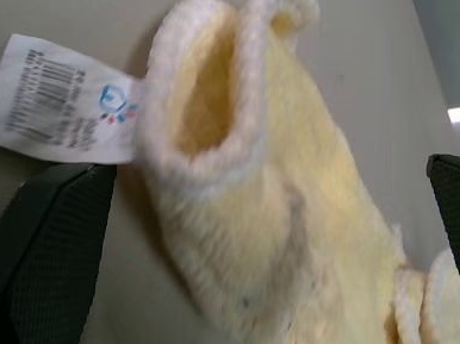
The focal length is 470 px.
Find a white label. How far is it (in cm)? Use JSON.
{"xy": [58, 105], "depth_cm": 9.4}
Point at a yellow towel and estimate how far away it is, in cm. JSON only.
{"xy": [286, 254], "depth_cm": 12.6}
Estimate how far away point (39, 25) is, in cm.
9.7
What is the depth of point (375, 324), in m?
0.209
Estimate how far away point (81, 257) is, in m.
0.081
